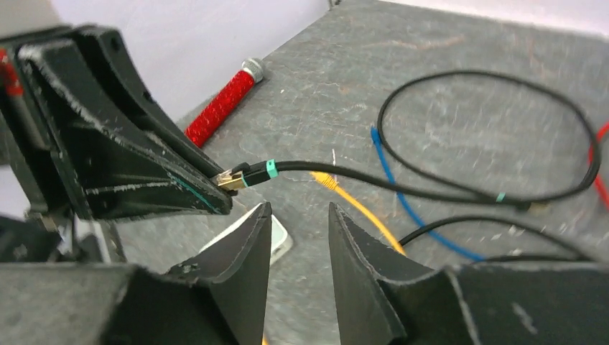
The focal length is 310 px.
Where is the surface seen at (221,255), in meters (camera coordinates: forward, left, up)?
(0.084, 0.022, -0.022)

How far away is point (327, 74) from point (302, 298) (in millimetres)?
408

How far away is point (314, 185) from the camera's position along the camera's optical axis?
427 mm

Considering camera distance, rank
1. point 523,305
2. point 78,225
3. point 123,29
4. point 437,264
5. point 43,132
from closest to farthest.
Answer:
point 523,305 → point 43,132 → point 437,264 → point 78,225 → point 123,29

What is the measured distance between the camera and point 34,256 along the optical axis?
349 millimetres

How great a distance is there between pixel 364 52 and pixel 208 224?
16.54 inches

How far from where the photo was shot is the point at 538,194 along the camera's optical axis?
0.324m

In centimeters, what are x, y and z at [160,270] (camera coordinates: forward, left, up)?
(42.1, 19.5, -13.2)

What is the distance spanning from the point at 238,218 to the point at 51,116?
0.305 meters

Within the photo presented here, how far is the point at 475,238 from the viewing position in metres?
0.317

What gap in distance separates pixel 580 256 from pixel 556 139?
0.144 metres

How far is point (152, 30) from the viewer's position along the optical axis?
0.602 m

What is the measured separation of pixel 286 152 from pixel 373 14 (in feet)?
1.311

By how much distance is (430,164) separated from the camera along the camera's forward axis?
389 millimetres

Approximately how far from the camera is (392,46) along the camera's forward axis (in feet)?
1.874

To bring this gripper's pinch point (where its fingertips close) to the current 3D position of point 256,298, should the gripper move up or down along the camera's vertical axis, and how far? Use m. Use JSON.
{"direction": "down", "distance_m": 0.022}

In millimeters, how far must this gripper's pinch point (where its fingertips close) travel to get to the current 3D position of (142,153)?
91

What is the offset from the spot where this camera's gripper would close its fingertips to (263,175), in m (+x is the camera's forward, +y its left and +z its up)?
(0.041, 0.023, 0.016)

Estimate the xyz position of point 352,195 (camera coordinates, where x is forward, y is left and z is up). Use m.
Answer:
(0.396, -0.064, -0.028)

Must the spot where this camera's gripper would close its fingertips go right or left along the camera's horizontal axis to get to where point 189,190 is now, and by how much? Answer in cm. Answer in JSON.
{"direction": "left", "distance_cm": 6.7}

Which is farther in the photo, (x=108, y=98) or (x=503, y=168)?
(x=503, y=168)

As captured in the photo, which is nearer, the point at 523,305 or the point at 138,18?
the point at 523,305

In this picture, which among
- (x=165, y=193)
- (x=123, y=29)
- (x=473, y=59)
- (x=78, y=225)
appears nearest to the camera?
(x=165, y=193)

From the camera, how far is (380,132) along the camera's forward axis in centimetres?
44.2

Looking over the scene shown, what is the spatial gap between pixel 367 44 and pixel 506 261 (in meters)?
0.461

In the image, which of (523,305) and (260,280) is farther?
(260,280)

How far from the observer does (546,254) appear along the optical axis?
0.944ft
